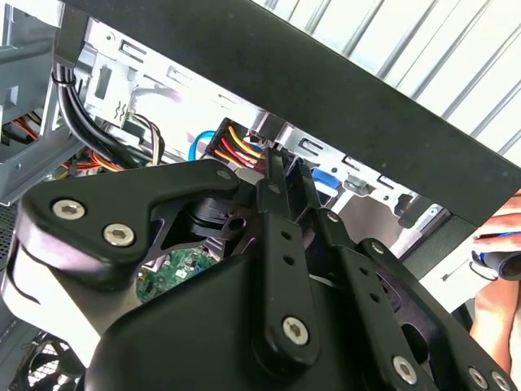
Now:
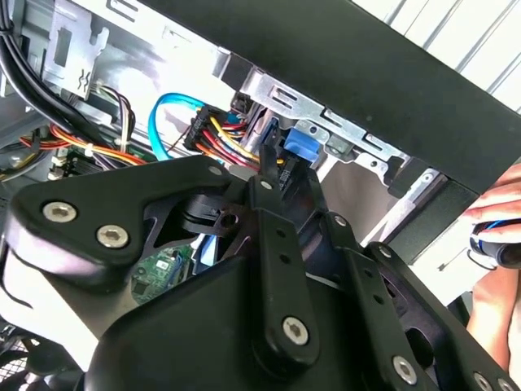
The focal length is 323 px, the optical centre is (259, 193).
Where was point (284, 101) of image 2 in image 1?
[312, 150]
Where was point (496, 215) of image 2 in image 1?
[496, 231]
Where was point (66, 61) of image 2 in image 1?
[105, 94]
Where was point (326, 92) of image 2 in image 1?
[346, 143]
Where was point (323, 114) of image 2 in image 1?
[344, 160]
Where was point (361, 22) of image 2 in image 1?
[378, 90]
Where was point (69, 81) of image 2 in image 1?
[107, 111]
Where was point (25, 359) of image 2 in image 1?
[56, 362]
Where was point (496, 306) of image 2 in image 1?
[497, 314]
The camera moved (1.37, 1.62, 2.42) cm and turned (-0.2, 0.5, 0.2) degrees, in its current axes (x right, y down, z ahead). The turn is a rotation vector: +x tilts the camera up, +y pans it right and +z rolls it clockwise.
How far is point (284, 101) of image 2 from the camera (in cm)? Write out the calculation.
Match in image 1: (312, 150)
Lens distortion: small
Corrected for the turn = (312, 150) rotated by (0.2, -0.5, -0.2) degrees = (309, 149)
Disparity in y = 149 - 101 = 48 px
Pixels from centre = 149 - 193 = -44 px
Depth = (focal length * move down - pixels from centre * move ahead) / disparity = (323 * 1.62 - (-44) * 2.42) / 48 = (523.26 - (-106.48)) / 48 = 629.74 / 48 = 13.1 cm
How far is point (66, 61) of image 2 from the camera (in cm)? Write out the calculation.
Match in image 1: (105, 94)
Lens distortion: small
Corrected for the turn = (105, 94) rotated by (0.2, -0.5, -0.2) degrees = (101, 93)
Disparity in x = 101 - 66 = 35 px
Pixels from centre = 101 - 259 = -158 px
Depth = (focal length * move right - pixels from centre * move ahead) / disparity = (323 * 1.37 - (-158) * 2.42) / 35 = (442.51 - (-382.36)) / 35 = 824.87 / 35 = 23.6 cm
